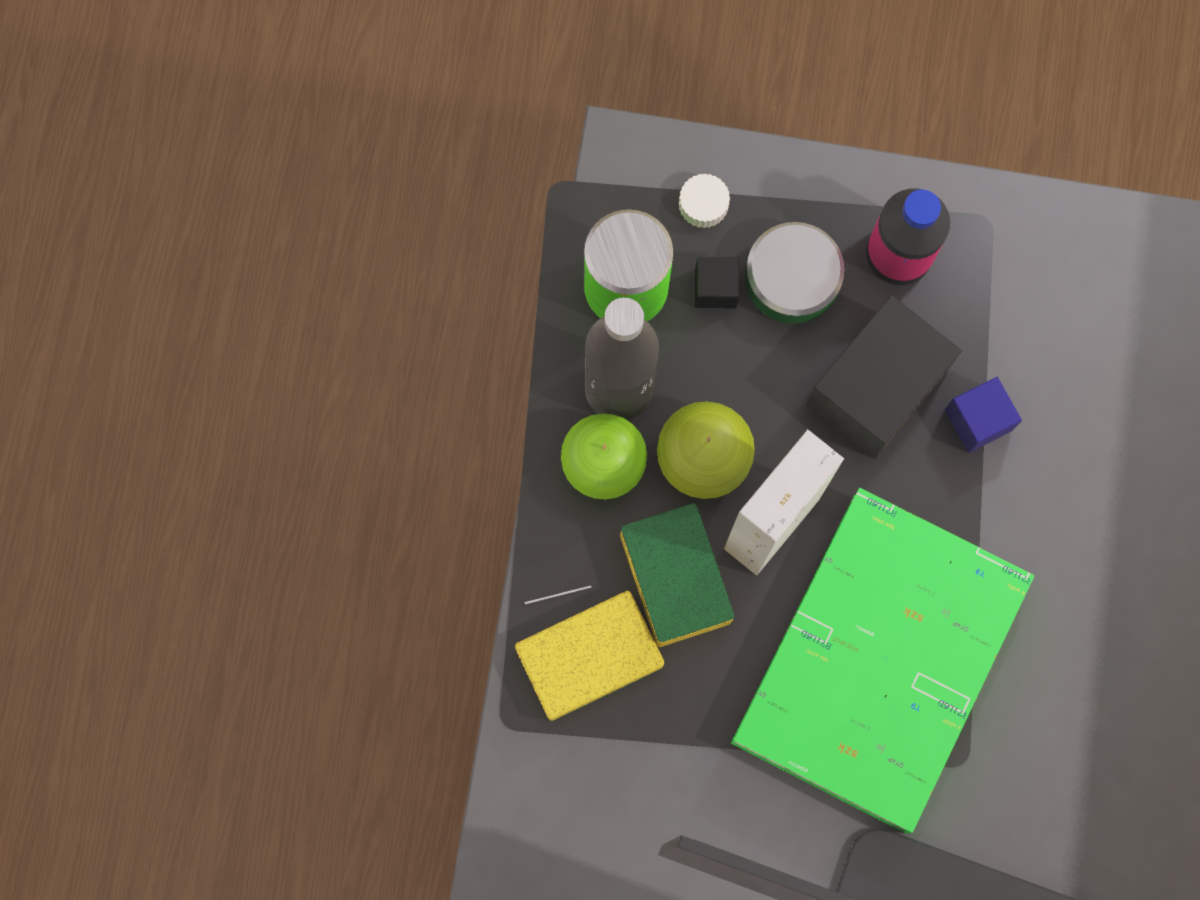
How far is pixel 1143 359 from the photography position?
182.1 centimetres

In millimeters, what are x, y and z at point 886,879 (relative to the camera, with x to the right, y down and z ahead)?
(238, 357, 1717)

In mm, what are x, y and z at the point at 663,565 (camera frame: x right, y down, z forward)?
(53, 97, 1739)

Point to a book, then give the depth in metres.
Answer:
(883, 661), 1.728 metres

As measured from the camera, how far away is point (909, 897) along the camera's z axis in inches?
67.47

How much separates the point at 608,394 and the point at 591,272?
10.3cm

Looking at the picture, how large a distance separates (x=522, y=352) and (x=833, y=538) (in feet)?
3.300

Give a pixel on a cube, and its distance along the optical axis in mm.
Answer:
(717, 282), 1793 mm

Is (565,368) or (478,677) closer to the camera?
(565,368)

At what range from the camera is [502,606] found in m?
1.771

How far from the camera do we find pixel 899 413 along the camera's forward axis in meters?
1.744

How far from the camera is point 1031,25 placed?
282.2 centimetres

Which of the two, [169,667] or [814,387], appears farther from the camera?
[169,667]

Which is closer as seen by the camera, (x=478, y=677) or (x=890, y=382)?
(x=890, y=382)

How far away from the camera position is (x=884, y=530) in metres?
1.751

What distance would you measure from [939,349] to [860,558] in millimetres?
190

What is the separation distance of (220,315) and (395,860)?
747mm

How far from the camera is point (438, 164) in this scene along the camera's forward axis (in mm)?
2773

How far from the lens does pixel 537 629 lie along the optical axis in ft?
5.794
